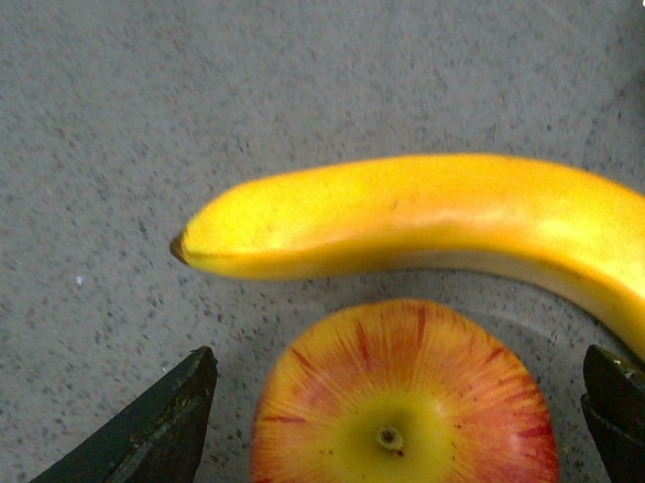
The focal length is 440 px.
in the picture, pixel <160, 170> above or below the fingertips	above
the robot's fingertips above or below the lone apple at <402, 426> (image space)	above
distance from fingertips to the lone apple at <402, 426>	22 mm
